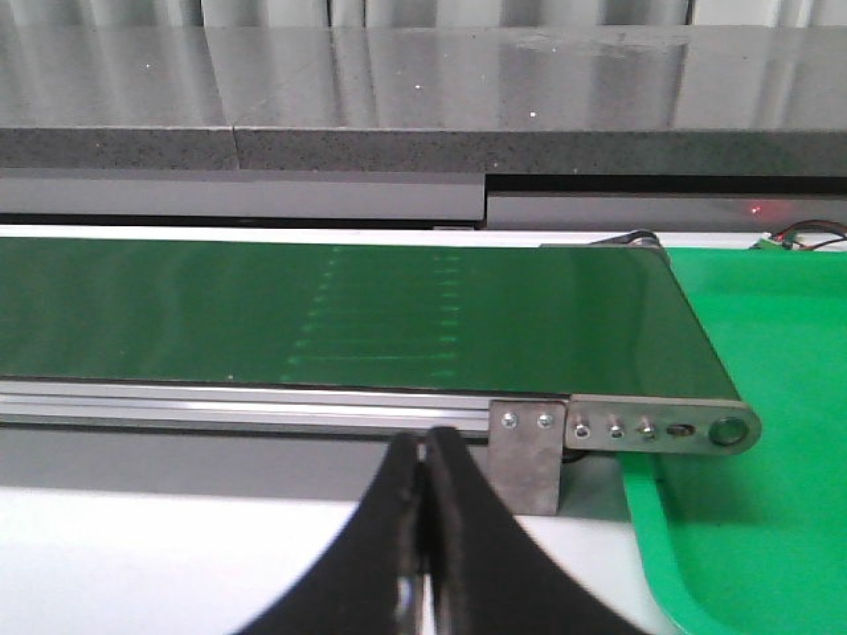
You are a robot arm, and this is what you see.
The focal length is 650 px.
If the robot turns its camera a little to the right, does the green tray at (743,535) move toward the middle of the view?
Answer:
yes
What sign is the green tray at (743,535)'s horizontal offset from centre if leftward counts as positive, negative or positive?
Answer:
negative
